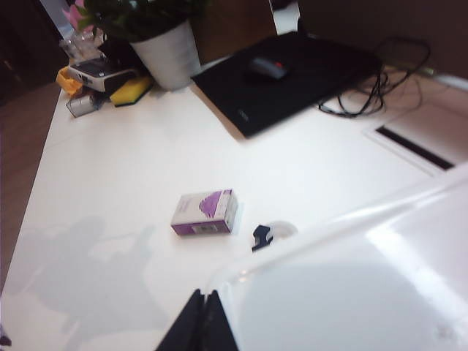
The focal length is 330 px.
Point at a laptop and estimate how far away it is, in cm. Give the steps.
Pixel: (292, 81)
Opposite edges: (212, 110), (345, 45)
Size in the image = sqrt((345 - 212)^2 + (110 - 45)^2) = 148 px
Physical size: about 30.9 cm
Depth = focal length * physical size / size in the image = 330 * 30.9 / 148 = 68.9 cm
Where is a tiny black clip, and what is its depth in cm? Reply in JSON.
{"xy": [261, 235], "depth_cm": 37.0}
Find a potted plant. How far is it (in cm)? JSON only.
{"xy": [166, 52], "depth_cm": 80.9}
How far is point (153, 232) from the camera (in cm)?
46.1
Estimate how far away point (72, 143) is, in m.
0.80
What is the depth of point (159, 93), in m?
0.88
